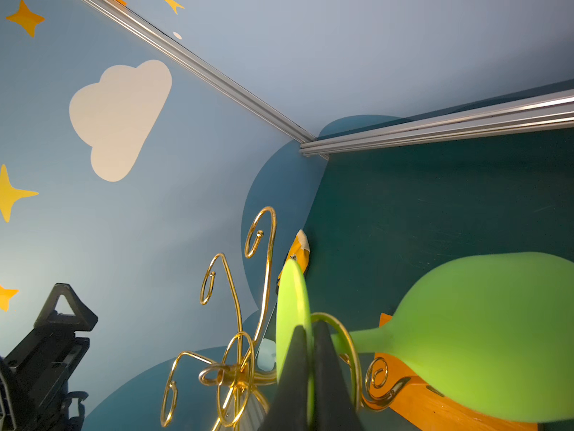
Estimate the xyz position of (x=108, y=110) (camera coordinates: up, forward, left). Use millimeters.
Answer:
(244, 616, 436)

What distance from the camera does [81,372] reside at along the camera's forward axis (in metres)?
0.68

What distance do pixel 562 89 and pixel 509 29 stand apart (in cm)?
12.1

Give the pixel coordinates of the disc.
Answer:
[292, 298]

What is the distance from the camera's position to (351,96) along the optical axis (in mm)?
508

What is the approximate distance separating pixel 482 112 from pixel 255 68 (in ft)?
1.57

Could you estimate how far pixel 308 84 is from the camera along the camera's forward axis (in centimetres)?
53.6

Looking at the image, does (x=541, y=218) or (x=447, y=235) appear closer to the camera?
(x=541, y=218)

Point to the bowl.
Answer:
[517, 343]

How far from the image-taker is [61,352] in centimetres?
35.3

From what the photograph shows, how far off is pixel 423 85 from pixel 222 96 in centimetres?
55.1

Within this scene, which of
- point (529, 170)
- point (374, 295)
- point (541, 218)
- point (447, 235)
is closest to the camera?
point (541, 218)

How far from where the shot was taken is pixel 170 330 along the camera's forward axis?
0.76 m

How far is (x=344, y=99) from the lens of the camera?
525mm

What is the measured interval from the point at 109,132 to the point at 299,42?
0.51 metres

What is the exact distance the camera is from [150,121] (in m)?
0.65

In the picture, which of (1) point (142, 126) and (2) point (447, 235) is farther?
(1) point (142, 126)

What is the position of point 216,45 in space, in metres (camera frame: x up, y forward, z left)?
(0.370, 0.550, 0.161)

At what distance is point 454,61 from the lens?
32.0 centimetres
